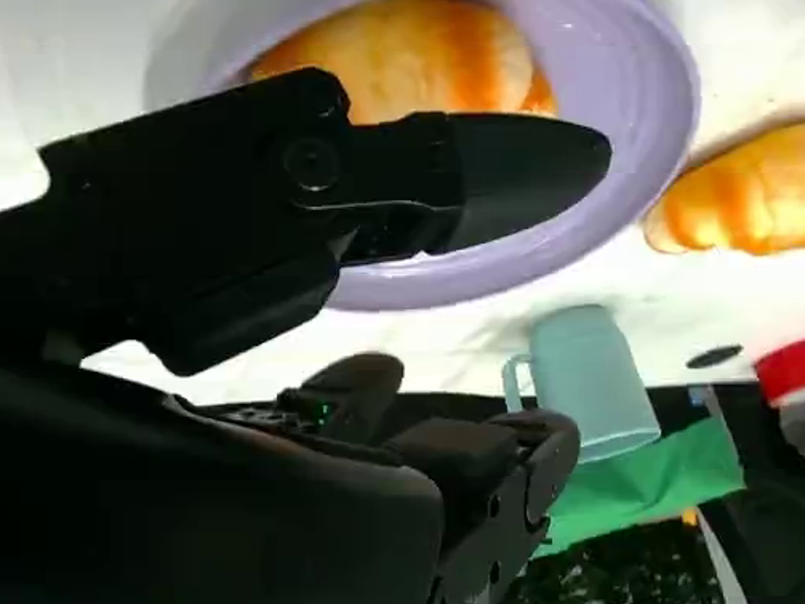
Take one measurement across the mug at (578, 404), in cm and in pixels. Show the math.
Actual size ≈ 11.6 cm
Opposite edges: (545, 317), (600, 459)
Size in the image = sqrt((600 - 545)^2 + (459 - 317)^2) = 152 px
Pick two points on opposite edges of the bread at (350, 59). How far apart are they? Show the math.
Actual size ≈ 8.3 cm
Opposite edges: (253, 64), (529, 52)
Size in the image = sqrt((529 - 253)^2 + (64 - 52)^2) = 276 px
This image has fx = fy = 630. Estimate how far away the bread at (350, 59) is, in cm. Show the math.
Depth = focal length * actual size / size in the image = 630 * 8.3 / 276 = 18.9 cm
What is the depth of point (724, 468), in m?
1.027
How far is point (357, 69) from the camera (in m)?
0.179
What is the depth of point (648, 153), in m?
0.265
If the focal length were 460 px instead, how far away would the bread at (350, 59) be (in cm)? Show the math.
Depth = focal length * actual size / size in the image = 460 * 8.3 / 276 = 13.8 cm
